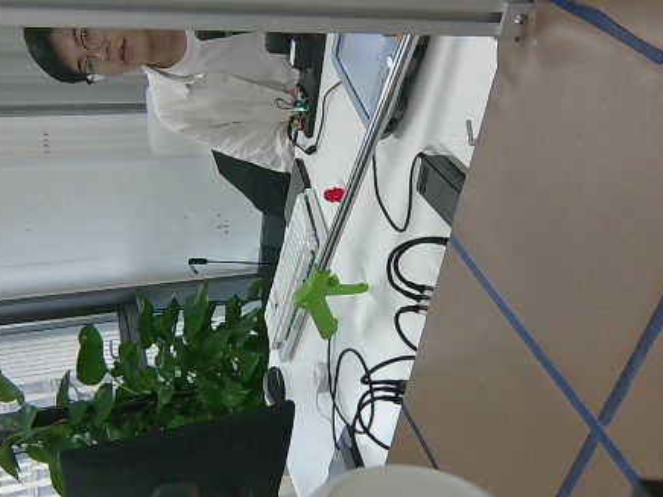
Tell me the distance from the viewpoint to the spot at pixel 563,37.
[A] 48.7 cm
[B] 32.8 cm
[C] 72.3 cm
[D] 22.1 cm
A
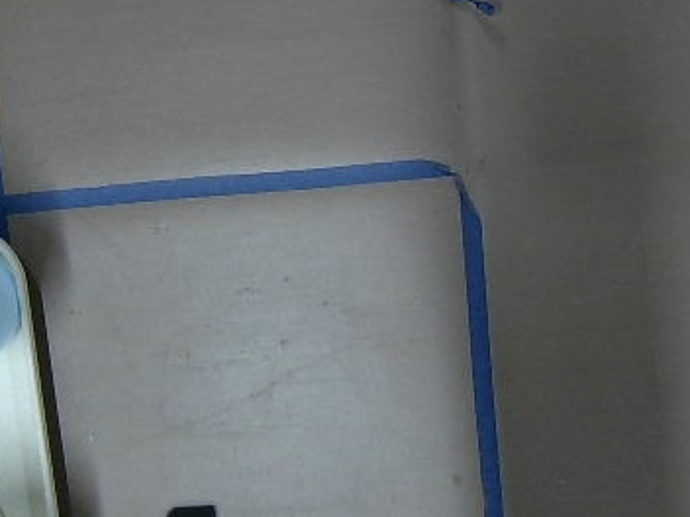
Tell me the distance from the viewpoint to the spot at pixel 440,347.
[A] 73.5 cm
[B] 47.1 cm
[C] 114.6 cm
B
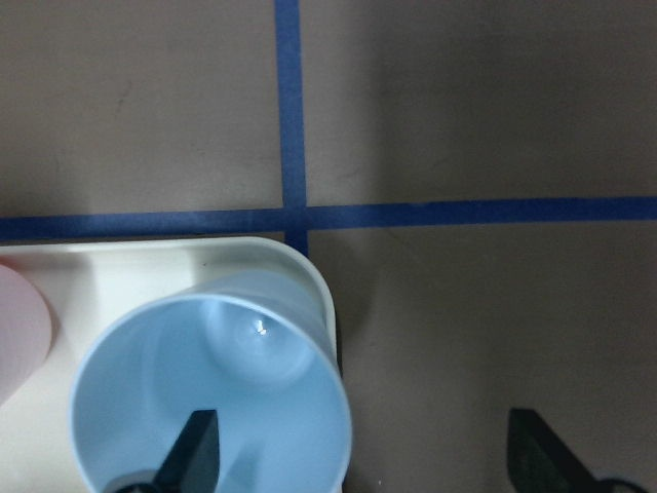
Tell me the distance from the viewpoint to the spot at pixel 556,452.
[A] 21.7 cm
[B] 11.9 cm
B
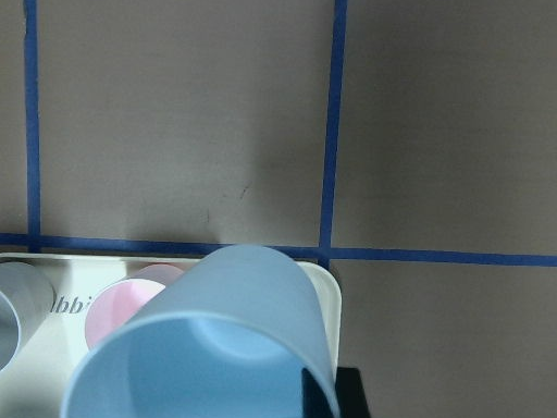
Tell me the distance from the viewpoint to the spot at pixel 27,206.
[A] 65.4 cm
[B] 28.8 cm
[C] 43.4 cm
C
